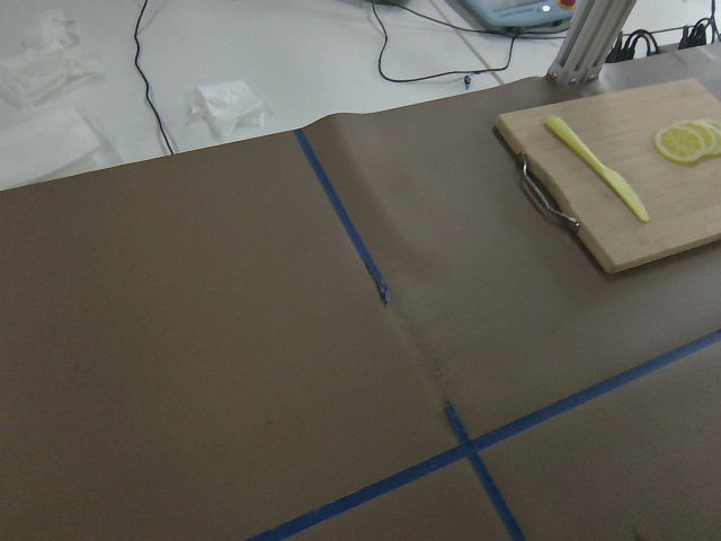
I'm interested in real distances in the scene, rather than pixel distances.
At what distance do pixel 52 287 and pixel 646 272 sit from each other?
21.81 inches

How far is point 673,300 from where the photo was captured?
49.7cm

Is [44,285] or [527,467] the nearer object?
[527,467]

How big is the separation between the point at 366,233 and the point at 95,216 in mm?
261

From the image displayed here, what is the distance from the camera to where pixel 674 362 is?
1.521 feet

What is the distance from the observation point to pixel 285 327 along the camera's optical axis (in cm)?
45.8

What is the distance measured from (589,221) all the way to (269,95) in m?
0.456

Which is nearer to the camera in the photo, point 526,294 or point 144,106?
point 526,294

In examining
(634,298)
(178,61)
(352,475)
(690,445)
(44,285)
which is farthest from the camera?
(178,61)

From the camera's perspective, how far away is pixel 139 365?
17.04 inches

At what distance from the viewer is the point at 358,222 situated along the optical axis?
20.38 inches

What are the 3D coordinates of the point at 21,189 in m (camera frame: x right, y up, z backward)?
(-0.334, 0.082, -0.514)

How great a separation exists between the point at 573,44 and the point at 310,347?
476 mm

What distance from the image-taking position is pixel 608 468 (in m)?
0.414

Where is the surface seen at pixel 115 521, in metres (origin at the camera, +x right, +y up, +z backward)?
(-0.176, -0.178, -0.375)

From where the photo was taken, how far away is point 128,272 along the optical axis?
1.559 feet

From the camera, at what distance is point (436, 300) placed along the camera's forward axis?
1.576 feet

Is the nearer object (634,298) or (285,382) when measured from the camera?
(285,382)

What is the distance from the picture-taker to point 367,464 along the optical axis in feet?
1.328

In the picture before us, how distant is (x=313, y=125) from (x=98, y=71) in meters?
0.381

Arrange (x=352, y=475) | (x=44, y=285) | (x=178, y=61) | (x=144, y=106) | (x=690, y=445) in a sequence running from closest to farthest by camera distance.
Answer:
(x=352, y=475) < (x=690, y=445) < (x=44, y=285) < (x=144, y=106) < (x=178, y=61)

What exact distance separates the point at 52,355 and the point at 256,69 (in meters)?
0.493

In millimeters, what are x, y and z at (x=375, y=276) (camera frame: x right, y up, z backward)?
(14, -3, -489)
